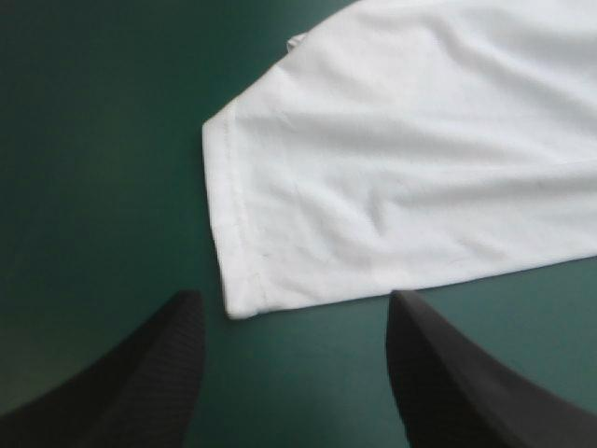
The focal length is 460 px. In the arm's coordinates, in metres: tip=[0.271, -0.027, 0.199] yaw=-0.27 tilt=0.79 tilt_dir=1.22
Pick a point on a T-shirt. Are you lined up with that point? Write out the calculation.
T-shirt: pixel (413, 151)
Going straight down, the gripper lands at: (283, 365)
Gap right in the picture ≈ 0.083 m
Gap up in the picture ≈ 0.124 m
Picture right, in the arm's axes = (cos(yaw), sin(yaw)) = (cos(-0.27), sin(-0.27)) = (0.964, -0.267)
Picture up, in the arm's axes = (-sin(yaw), cos(yaw)) = (0.267, 0.964)
Move = gap right * picture right + gap up * picture up = 0.083 * (0.964, -0.267) + 0.124 * (0.267, 0.964) = (0.113, 0.097) m
Target = tip + move = (0.271, -0.027) + (0.113, 0.097) = (0.384, 0.070) m
Length of the move = sqrt(0.113^2 + 0.097^2) = 0.149 m
Lined up (within 0.02 m)? 0.149 >= 0.02, so no
